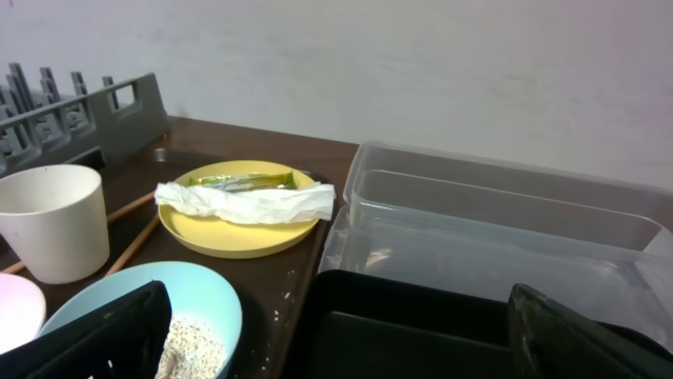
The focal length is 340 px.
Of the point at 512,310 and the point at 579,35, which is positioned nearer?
the point at 512,310

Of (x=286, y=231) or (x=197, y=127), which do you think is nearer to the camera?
(x=286, y=231)

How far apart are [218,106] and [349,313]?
18.79 inches

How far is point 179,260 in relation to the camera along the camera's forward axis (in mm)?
327

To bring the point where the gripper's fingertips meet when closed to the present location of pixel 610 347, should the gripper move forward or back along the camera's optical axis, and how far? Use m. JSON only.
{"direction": "back", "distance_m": 0.034}

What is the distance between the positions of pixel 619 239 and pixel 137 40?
76.9 centimetres

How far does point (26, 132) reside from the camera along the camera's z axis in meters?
0.352

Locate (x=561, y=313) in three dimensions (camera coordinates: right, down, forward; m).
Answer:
(0.050, 0.028, 0.075)

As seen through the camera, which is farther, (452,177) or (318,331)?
(452,177)

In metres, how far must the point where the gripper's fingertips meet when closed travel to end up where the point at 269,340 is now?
0.195

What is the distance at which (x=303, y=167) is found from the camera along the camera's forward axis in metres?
0.518

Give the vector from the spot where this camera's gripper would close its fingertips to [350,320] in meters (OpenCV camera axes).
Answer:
(0.015, 0.077, 0.193)

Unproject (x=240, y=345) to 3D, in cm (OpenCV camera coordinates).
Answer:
(-7.1, 12.0, 25.8)

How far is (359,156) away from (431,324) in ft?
0.545

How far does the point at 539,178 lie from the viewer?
14.43 inches

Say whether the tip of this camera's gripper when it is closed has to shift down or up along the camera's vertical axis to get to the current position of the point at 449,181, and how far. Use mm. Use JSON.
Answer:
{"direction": "up", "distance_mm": 42}

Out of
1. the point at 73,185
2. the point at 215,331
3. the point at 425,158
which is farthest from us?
the point at 425,158

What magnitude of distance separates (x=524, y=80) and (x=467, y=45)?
102 mm

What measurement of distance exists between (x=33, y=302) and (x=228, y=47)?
45.7 cm

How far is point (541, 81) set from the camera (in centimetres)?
51.0

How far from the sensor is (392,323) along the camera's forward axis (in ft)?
0.947

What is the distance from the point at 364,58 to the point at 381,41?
36mm

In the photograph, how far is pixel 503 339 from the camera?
0.907 feet

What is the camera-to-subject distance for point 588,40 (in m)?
0.475

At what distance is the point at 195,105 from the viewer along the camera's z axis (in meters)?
0.633

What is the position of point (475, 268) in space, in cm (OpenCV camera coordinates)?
(15.1, 8.6, 36.1)

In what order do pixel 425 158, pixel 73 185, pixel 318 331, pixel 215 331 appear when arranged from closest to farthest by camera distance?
pixel 215 331 < pixel 318 331 < pixel 73 185 < pixel 425 158
